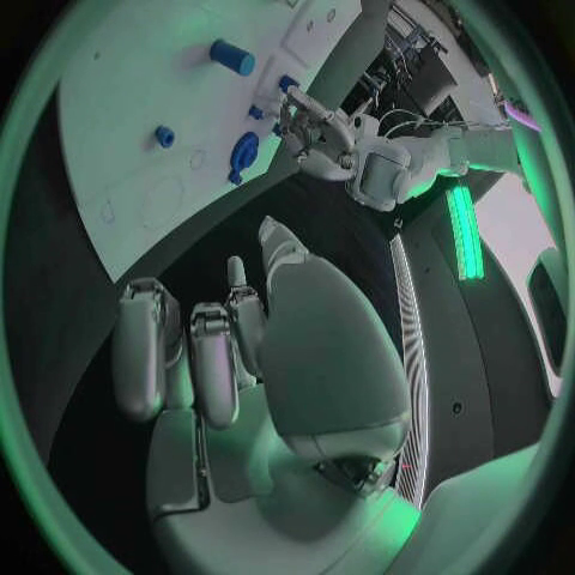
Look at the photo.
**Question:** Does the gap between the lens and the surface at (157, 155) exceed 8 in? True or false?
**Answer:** false

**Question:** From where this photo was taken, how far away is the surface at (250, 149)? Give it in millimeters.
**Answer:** 229

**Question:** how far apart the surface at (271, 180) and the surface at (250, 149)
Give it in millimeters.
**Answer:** 289

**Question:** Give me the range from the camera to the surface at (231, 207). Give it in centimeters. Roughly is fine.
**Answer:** 38

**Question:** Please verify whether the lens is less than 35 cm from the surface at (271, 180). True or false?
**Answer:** false

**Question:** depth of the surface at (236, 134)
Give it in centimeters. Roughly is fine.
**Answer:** 19

